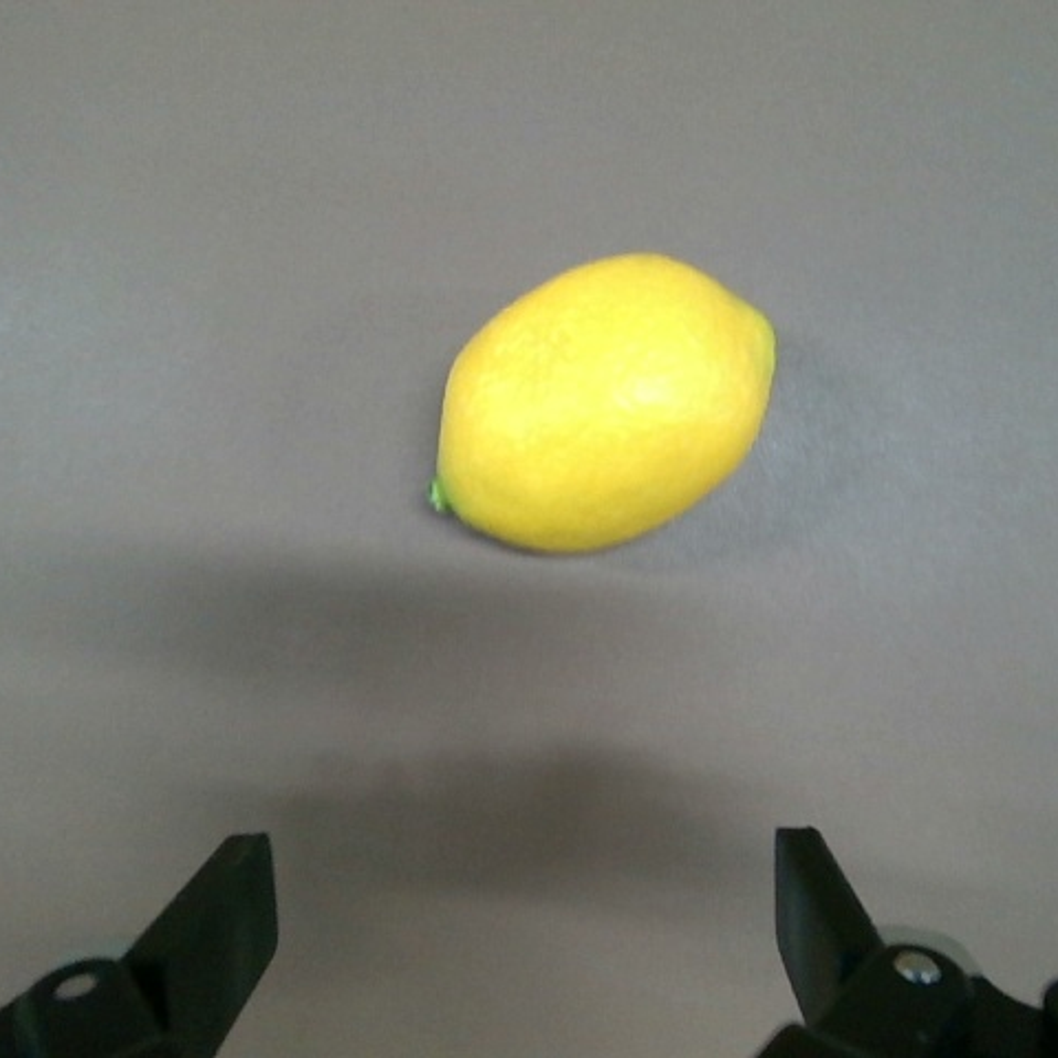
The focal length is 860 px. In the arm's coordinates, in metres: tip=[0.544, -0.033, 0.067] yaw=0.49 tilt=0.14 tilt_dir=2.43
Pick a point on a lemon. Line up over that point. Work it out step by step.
Lemon: at (609, 397)
Spot straight below the gripper: (551, 762)
Error right in the image ≈ 0.016 m
Error up in the image ≈ 0.088 m
Image right, in the arm's axes = (cos(yaw), sin(yaw)) = (cos(0.49), sin(0.49)) = (0.882, 0.471)
Image up, in the arm's axes = (-sin(yaw), cos(yaw)) = (-0.471, 0.882)
Move = error right × image right + error up × image up = 0.016 × (0.882, 0.471) + 0.088 × (-0.471, 0.882) = (-0.027, 0.085) m
Goal = tip + move = (0.544, -0.033) + (-0.027, 0.085) = (0.517, 0.052) m
Distance to move = √((-0.027)² + 0.085²) = 0.089 m
Lined up to begin with (within 0.02 m)? 0.089 ≥ 0.02, so no
